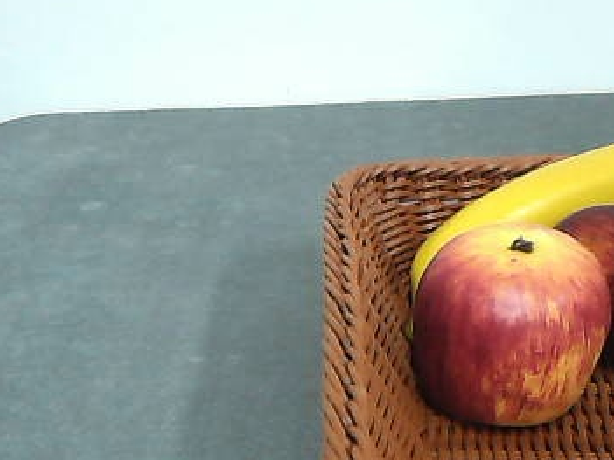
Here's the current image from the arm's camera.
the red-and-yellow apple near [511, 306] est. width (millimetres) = 68
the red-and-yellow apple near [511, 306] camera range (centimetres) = 27.0
